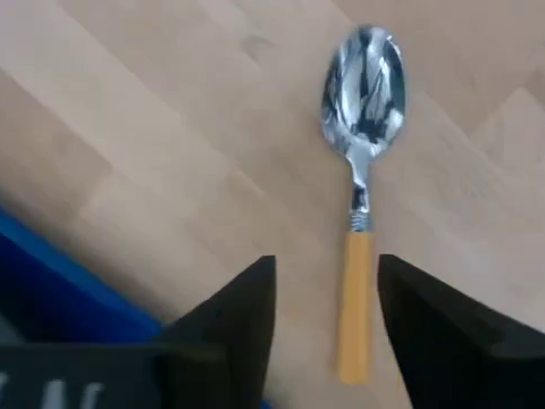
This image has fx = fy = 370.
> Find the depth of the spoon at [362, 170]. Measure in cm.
18.5
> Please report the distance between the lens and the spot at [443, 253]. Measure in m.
0.192
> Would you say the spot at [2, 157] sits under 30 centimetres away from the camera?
Yes.
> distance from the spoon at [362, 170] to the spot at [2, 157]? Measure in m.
0.196
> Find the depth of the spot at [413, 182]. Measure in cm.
18.7
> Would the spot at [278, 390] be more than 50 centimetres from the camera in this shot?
No.
